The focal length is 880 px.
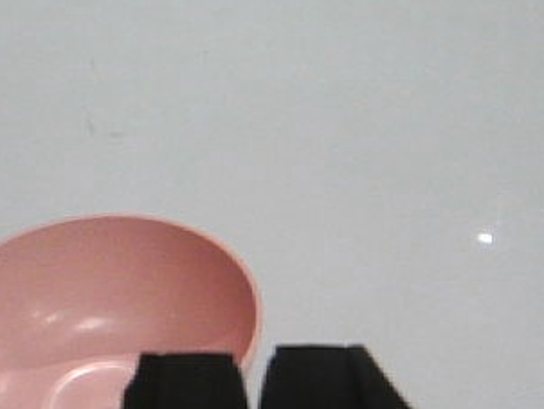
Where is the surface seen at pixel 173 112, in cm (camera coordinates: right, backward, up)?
(-6.7, -60.2, 6.3)

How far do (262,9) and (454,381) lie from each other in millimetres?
429

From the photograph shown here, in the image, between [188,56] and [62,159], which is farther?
[188,56]

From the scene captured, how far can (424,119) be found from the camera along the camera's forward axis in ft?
1.953

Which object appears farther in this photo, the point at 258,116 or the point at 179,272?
the point at 258,116

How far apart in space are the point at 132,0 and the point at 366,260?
0.392m

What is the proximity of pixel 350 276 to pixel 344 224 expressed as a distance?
0.151ft

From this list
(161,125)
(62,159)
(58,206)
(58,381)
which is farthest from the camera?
(161,125)

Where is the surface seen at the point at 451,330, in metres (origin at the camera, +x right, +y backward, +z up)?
(0.086, -0.432, -0.060)

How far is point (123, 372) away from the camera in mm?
388

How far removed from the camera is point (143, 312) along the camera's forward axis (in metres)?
0.404

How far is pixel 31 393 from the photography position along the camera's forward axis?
37.1 centimetres

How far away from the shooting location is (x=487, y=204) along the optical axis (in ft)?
1.697

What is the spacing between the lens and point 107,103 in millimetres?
611

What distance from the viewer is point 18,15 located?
735 millimetres

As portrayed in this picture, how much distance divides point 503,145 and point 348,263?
0.528 feet

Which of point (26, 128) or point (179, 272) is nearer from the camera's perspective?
point (179, 272)

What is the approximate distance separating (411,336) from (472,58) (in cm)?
30.9

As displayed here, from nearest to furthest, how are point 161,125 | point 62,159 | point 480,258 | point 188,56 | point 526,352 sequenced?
point 526,352 < point 480,258 < point 62,159 < point 161,125 < point 188,56

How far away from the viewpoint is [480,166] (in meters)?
0.551

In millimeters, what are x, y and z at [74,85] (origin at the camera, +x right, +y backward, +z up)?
(-143, -633, 86)

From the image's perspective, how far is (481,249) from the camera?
48.4 centimetres
